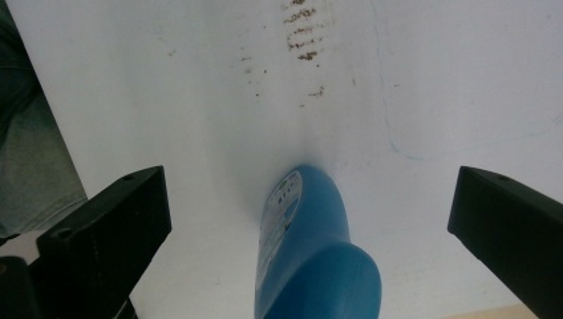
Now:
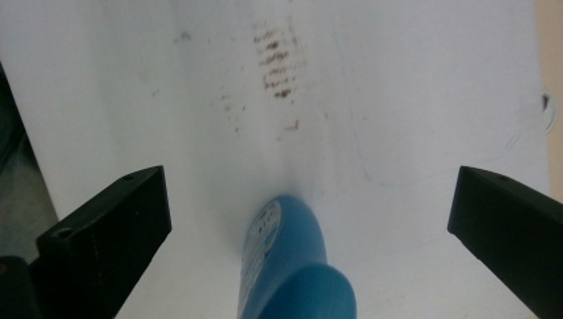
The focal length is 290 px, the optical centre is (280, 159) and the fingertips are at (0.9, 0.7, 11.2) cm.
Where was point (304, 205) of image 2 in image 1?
[326, 176]
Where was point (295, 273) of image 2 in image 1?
[318, 252]
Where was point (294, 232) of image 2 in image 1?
[316, 206]
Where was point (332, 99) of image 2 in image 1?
[362, 63]
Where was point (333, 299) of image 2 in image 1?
[358, 283]
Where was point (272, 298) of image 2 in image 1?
[293, 277]
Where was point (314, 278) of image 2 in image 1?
[338, 259]
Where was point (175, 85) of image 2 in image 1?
[193, 45]
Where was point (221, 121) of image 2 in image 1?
[241, 85]
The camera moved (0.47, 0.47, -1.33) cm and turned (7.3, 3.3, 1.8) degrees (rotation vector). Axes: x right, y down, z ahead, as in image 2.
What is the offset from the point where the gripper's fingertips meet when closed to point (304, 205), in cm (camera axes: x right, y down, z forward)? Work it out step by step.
Match in image 1: (326, 176)
Lens distortion: small
Without the rotation = (326, 176) rotated by (-7.3, -3.3, -1.8) degrees = (311, 212)
Disparity in x = 311 - 304 = 7 px, too small to triangulate
Depth ≈ 28.5 cm
Right of the camera = (x - centre x) × depth / focal length = (304 - 280) × 28.5 / 290 = 2.4 cm
Down from the camera = (y - centre y) × depth / focal length = (205 - 159) × 28.5 / 290 = 4.5 cm
From the fingertips = (right, down, depth) - fingertips = (2.4, 4.5, 28.5) - (0.9, 0.7, 11.2) = (1.5, 3.8, 17.3) cm
Is that point where the fingertips would close? no
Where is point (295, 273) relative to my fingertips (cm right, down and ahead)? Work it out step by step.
Match in image 1: (318, 252)
Lens distortion: small
Without the rotation = (318, 252) rotated by (-7.3, -3.3, -1.8) degrees = (306, 293)
Disparity in y = 293 - 273 = 20 px
Pixels from centre = 293 - 159 = 134 px
Depth = (focal length × move down - pixels from centre × move ahead) / disparity = (290 × 0.47 - 134 × (-1.33)) / 20 = (136.3 - (-178.22)) / 20 = 314.52 / 20 = 15.7 cm
Right of the camera = (x - centre x) × depth / focal length = (295 - 280) × 15.7 / 290 = 0.8 cm
Down from the camera = (y - centre y) × depth / focal length = (273 - 159) × 15.7 / 290 = 6.2 cm
From the fingertips = (right, down, depth) - fingertips = (0.8, 6.2, 15.7) - (0.9, 0.7, 11.2) = (-0.1, 5.5, 4.5) cm
Is that point where the fingertips would close? no
